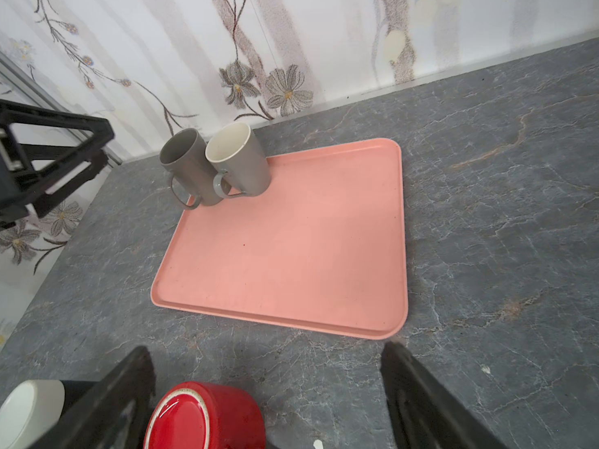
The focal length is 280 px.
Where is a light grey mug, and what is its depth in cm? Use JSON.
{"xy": [234, 161], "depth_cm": 40.1}
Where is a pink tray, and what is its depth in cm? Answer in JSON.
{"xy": [294, 256], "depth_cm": 38.0}
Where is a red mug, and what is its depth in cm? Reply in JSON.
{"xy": [207, 419], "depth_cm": 23.5}
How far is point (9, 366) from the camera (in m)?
0.530
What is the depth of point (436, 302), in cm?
28.1
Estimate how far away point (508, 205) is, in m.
0.301
